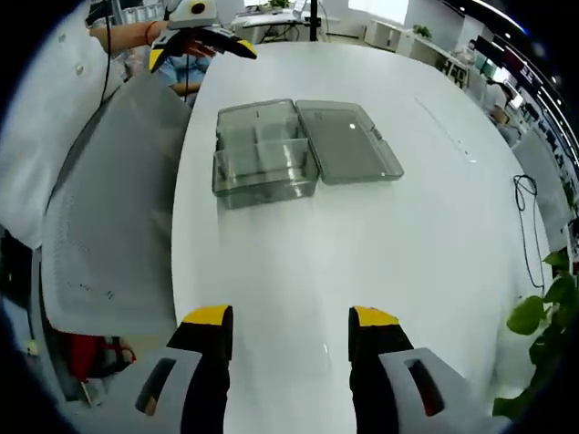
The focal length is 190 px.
1. Measure how much further back the point at 388,116 is relative to the point at 342,141. [meters]
About 0.073 m
2. What depth would a depth sensor at the camera report for the point at 411,296, in meters?
About 0.182 m
3. Distance, the point at 411,296 to the point at 139,280, in meters?
About 0.318 m
4. what is distance of the point at 287,127 to the camera
[meters]
About 0.255 m
